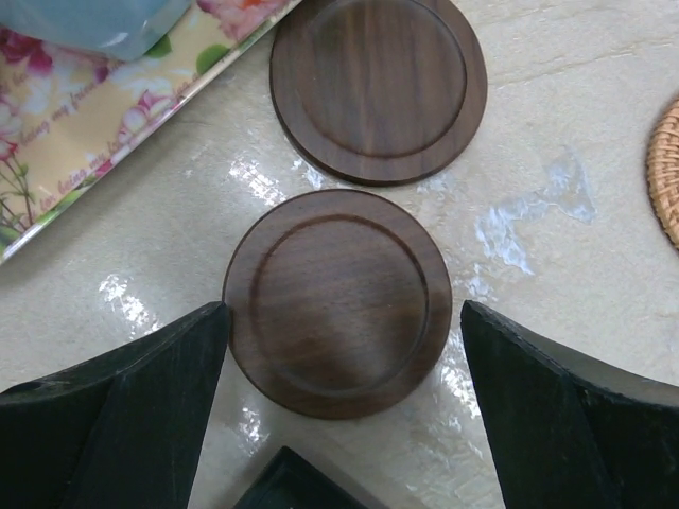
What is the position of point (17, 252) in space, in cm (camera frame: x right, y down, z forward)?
(-12.7, -0.3, 15.9)

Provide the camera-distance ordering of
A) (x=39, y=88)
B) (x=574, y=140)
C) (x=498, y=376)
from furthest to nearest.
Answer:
(x=574, y=140), (x=39, y=88), (x=498, y=376)

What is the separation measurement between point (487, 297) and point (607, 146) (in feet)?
0.285

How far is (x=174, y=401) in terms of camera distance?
4.09 inches

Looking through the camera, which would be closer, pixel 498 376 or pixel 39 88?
pixel 498 376

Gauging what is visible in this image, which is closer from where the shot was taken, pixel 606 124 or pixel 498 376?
pixel 498 376

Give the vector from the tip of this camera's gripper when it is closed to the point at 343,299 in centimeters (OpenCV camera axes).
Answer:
(0.0, -0.3, 1.5)

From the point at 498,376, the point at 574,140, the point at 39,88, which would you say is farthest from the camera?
the point at 574,140

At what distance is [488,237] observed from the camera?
0.175m

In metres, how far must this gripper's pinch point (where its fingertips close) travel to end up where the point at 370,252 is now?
0.029

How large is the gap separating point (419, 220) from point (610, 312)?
0.303ft

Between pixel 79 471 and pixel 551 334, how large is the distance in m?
0.169

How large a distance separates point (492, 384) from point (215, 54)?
158 millimetres

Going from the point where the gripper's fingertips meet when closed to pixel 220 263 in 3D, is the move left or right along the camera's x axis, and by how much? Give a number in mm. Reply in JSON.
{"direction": "left", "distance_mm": 49}

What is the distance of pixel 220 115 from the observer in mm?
168

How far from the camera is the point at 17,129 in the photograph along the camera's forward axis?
0.517ft

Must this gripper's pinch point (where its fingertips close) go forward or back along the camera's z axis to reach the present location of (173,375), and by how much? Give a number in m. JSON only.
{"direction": "back", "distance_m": 0.046}

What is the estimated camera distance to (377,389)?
162 mm

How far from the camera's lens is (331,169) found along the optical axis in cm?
16.6

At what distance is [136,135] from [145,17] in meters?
0.040

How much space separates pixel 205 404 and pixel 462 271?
11.0 centimetres

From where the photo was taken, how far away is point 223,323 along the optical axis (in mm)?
143

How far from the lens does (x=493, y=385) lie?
117 mm

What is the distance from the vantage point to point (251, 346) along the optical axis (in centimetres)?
16.0

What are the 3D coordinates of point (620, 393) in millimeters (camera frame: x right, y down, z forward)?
(44, 22, 67)

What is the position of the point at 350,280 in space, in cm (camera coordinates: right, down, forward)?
(0.1, 0.8, 16.5)
